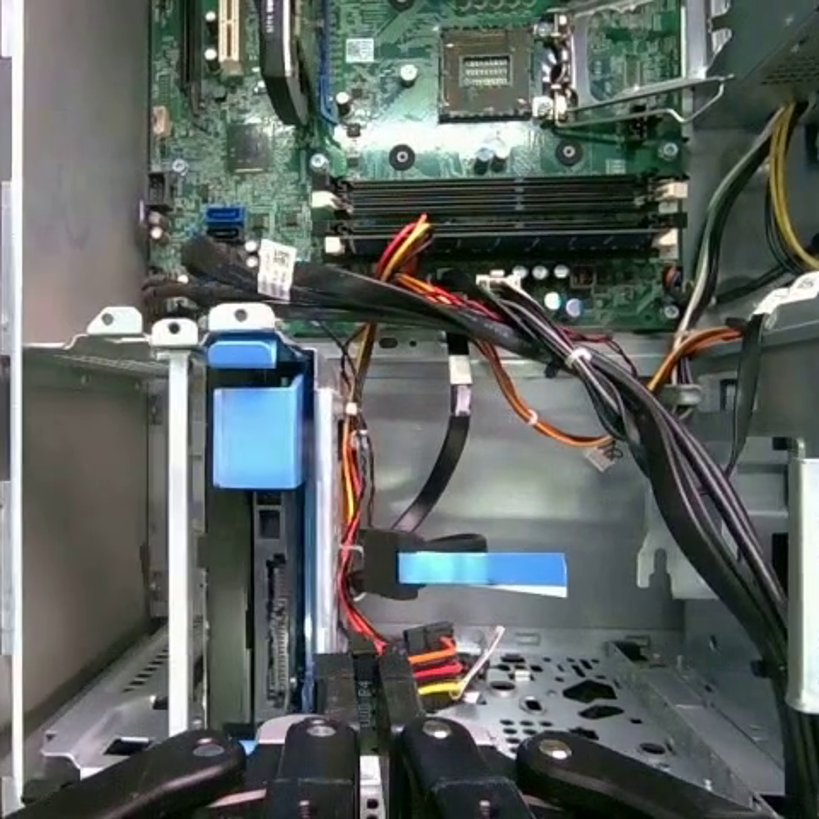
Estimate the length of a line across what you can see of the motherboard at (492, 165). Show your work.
Real size ≈ 24.2 cm
Endpoints: (151, 165), (681, 165)
Size in the image = 681 - 151 = 530 px
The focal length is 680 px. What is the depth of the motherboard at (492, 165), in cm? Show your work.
Distance from the camera = focal length × real size / size in the image = 680 × 24.2 / 530 = 31.0 cm
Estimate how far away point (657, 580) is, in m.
0.262
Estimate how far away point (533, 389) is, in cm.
31.9
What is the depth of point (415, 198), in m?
0.305
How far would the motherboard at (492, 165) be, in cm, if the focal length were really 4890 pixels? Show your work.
Distance from the camera = focal length × real size / size in the image = 4890 × 24.2 / 530 = 223.3 cm
